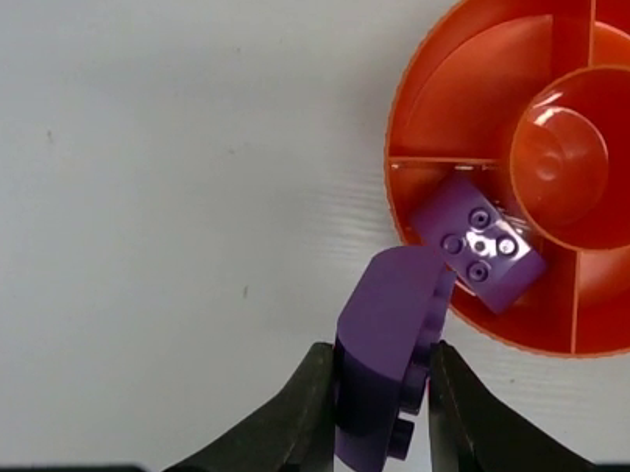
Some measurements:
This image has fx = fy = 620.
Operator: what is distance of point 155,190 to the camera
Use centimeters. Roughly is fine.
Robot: 34 centimeters
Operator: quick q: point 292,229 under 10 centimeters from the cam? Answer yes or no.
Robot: No
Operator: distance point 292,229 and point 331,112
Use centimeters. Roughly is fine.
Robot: 6 centimeters
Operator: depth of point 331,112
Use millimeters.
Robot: 324 millimeters
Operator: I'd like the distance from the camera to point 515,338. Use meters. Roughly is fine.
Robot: 0.23 meters
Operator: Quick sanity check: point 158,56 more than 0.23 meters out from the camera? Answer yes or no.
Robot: Yes
